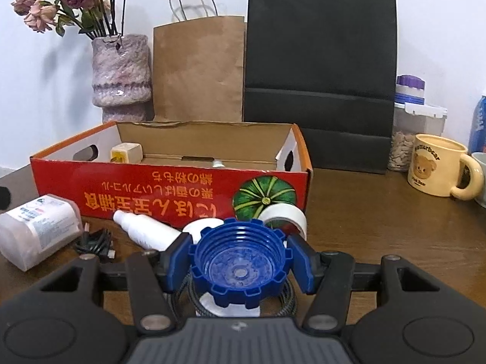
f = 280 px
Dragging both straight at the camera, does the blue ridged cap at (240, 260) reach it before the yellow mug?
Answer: yes
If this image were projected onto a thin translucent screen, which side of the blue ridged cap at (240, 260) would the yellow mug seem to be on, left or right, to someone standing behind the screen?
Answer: left
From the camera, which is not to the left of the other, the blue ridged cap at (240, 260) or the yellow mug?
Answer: the yellow mug
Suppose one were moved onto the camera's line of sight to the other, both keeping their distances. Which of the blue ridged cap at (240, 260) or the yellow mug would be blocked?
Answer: the yellow mug
